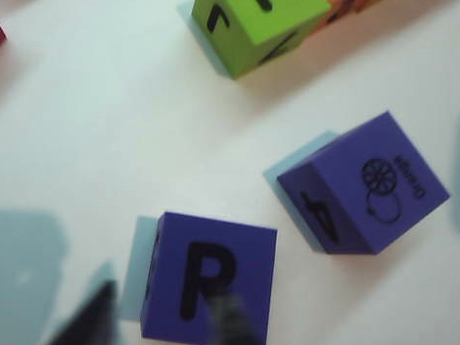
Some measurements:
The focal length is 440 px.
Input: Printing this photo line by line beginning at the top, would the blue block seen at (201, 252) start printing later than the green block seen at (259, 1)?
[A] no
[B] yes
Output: B
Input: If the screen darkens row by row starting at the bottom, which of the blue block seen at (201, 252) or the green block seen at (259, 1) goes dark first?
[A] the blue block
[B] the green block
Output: A
